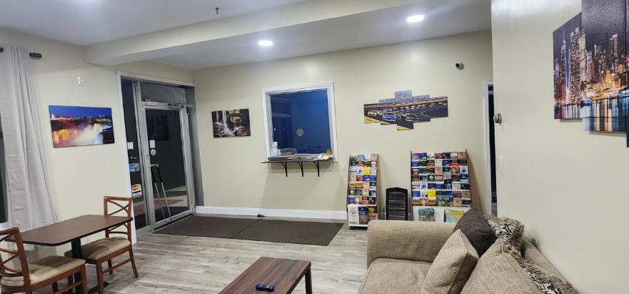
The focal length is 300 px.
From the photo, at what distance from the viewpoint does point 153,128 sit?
16.1 ft

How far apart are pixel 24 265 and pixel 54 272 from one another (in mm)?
233

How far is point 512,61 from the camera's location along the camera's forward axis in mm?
1882

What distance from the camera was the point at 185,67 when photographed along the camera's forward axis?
5.15 meters

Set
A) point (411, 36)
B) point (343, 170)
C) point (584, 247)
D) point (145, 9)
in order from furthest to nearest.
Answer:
point (343, 170), point (411, 36), point (145, 9), point (584, 247)

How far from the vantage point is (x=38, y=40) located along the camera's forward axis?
336 centimetres

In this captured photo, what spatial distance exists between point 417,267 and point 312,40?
9.56 feet

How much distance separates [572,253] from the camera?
1.22m

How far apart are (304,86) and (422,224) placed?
121 inches

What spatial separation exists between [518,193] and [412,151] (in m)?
2.48

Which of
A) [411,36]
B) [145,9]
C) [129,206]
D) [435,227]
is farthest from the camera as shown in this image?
[411,36]

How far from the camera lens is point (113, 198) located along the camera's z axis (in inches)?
137

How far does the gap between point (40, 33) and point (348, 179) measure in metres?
4.03

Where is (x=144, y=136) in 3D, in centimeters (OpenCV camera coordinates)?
(-259, -15, 471)

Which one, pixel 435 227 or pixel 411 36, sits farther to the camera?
pixel 411 36

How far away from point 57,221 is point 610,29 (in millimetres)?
4565

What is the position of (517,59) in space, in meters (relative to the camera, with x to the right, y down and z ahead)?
(1.23, -0.53, 1.82)

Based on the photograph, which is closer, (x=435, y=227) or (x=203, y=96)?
(x=435, y=227)

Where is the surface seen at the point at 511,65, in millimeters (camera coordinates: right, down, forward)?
(1258, -519, 1916)

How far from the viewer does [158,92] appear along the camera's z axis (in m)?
4.97

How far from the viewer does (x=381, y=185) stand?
4.54 meters

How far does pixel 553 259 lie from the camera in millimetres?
1405
